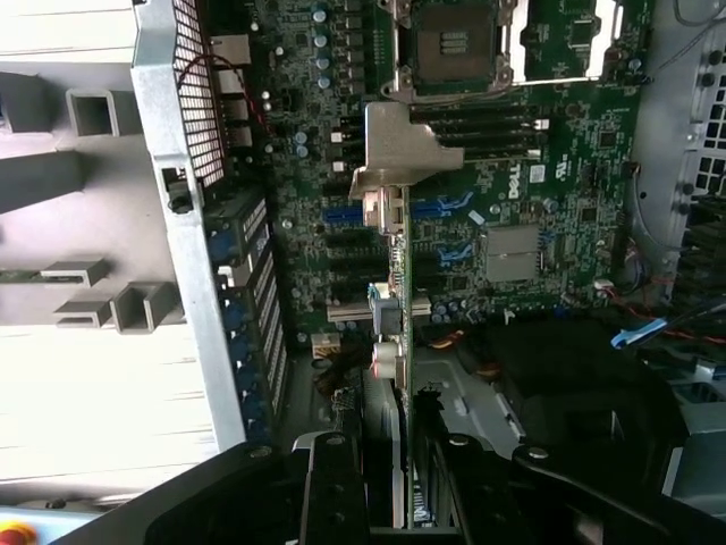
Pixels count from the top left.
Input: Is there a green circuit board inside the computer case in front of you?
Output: Yes, there is.
Input: For this image, determine the depth of the green motherboard at (545, 170).
Output: 34.7 cm
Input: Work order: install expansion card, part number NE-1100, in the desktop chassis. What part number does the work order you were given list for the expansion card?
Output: NE-1100
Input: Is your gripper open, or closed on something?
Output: Closed on a circuit card
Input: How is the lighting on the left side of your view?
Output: It is very bright, with some areas washed out to white.
